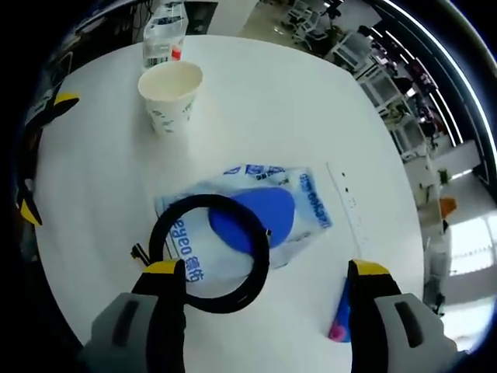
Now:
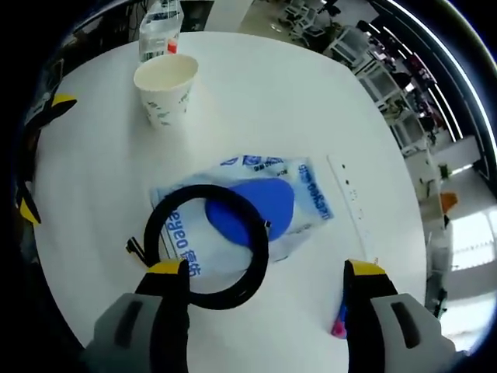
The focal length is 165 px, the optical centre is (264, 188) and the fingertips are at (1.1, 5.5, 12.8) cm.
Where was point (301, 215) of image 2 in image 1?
[301, 224]
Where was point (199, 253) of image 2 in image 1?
[203, 260]
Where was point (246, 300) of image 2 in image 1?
[247, 305]
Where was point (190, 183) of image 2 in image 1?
[194, 193]
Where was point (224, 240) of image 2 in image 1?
[226, 247]
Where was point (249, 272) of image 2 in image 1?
[250, 278]
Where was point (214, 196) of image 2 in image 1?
[217, 205]
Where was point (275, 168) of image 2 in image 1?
[276, 177]
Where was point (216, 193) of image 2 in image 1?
[219, 203]
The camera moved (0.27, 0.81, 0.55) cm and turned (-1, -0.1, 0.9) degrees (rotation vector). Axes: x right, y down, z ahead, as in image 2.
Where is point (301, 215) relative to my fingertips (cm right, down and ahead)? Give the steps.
Same point in image 1: (301, 224)
Lens distortion: small
Without the rotation = (301, 224) rotated by (1, 0.1, -0.9) degrees = (302, 220)
Parallax in y = 220 - 215 = 5 px, too small to triangulate
Depth ≈ 21.5 cm
Right of the camera = (x - centre x) · depth / focal length = (301 - 264) · 21.5 / 165 = 4.8 cm
Down from the camera = (y - centre y) · depth / focal length = (215 - 188) · 21.5 / 165 = 3.5 cm
Offset = (right, down, depth) - fingertips = (4.8, 3.5, 21.5) - (1.1, 5.5, 12.8) = (3.7, -2.0, 8.7) cm
Between the fingers? no
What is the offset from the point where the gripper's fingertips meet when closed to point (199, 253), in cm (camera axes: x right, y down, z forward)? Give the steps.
Same point in image 1: (203, 260)
Lens distortion: too large to triangulate
Depth ≈ 15.4 cm
Right of the camera ≈ -6.8 cm
Down from the camera ≈ 6.9 cm
Offset = (right, down, depth) - fingertips = (-6.8, 6.9, 15.4) - (1.1, 5.5, 12.8) = (-7.9, 1.4, 2.6) cm
Between the fingers? no
